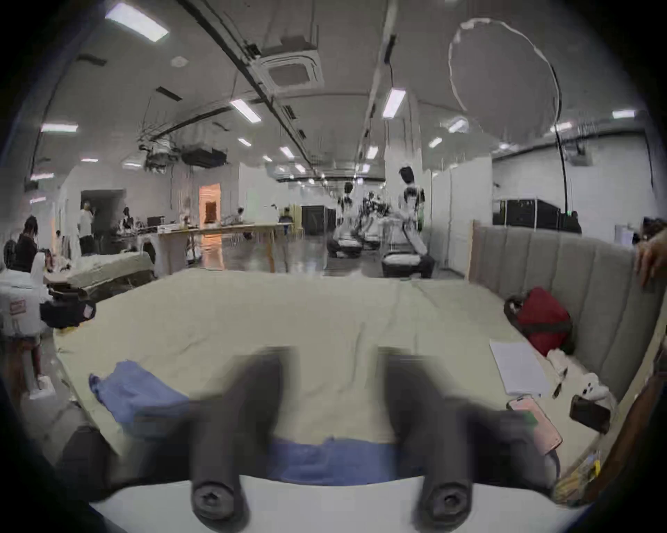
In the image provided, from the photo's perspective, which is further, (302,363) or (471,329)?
(471,329)

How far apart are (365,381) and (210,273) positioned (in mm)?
1234

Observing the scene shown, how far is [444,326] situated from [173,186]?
896.8cm

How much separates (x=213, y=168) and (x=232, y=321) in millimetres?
8191

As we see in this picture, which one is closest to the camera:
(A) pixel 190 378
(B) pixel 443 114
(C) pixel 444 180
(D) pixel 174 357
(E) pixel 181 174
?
(A) pixel 190 378

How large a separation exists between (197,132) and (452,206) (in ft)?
29.898

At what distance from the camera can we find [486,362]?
1.207 feet

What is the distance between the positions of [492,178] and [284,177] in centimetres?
764.2

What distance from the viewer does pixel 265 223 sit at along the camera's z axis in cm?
200.3

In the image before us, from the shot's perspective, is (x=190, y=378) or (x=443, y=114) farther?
(x=443, y=114)

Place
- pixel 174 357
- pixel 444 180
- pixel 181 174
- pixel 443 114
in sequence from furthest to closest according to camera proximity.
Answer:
1. pixel 181 174
2. pixel 443 114
3. pixel 444 180
4. pixel 174 357

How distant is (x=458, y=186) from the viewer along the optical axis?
260.1 centimetres

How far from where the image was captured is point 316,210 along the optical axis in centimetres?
806.4

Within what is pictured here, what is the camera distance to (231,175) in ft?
20.343

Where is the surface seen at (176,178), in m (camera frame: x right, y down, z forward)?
(-6.143, -3.476, 5.588)

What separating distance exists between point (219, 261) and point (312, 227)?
4.919 metres

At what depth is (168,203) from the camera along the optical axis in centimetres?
564.3

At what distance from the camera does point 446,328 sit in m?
0.551

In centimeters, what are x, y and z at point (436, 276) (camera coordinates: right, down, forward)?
(155.1, 14.2, 270.7)

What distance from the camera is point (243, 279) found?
105.9 centimetres

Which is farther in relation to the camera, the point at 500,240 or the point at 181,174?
the point at 181,174

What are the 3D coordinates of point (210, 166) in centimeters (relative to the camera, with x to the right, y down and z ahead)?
(-474.5, -387.0, 601.6)

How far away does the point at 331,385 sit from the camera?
357 mm
